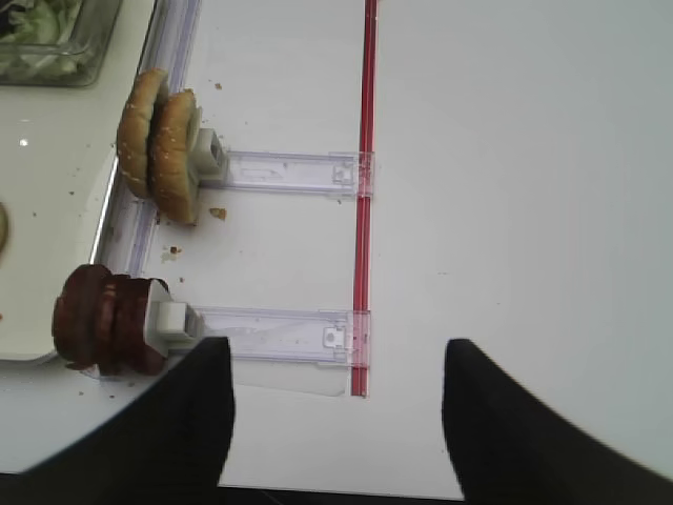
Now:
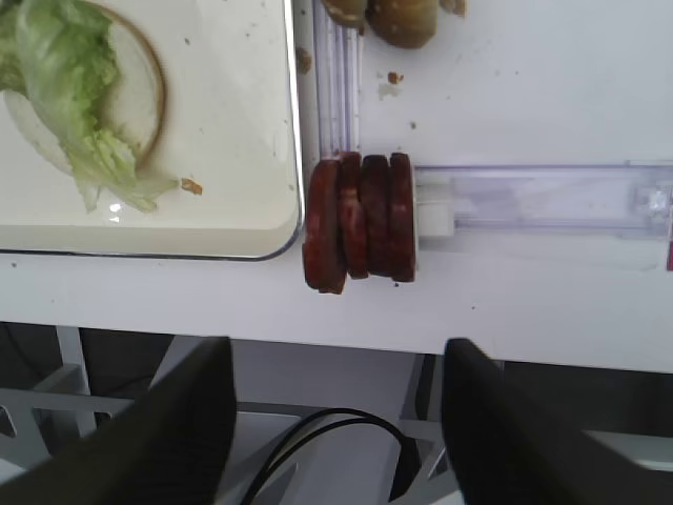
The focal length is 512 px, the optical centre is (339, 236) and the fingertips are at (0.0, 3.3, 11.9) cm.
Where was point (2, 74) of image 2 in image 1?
out of view
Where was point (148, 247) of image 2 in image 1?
out of view
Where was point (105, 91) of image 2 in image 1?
out of view
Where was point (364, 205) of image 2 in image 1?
[118, 296]
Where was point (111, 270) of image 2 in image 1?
out of view
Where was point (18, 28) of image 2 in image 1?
out of view
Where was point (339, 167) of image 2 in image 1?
[108, 275]
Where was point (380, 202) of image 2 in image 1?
[130, 295]
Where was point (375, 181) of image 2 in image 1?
[132, 283]
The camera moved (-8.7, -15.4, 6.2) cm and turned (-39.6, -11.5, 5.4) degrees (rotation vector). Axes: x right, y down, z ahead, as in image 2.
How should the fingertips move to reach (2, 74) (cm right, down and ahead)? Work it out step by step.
Same point in image 1: out of view, so can't triangulate
Depth ≈ 27.1 cm
Right of the camera ≈ -17.7 cm
Down from the camera ≈ -8.5 cm
Offset = (right, down, depth) − fingertips = (-17.7, -8.5, 27.1) − (0.0, 3.3, 11.9) = (-17.7, -11.8, 15.2) cm
Between the fingers? no
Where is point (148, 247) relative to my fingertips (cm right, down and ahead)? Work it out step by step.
Same point in image 1: out of view, so can't triangulate
Depth ≈ 28.7 cm
Right of the camera = (x − centre x) × depth / focal length = (148 − 339) × 28.7 / 512 = -10.7 cm
Down from the camera = (y − centre y) × depth / focal length = (247 − 236) × 28.7 / 512 = 0.6 cm
Offset = (right, down, depth) − fingertips = (-10.7, 0.6, 28.7) − (0.0, 3.3, 11.9) = (-10.7, -2.7, 16.8) cm
Between the fingers? no
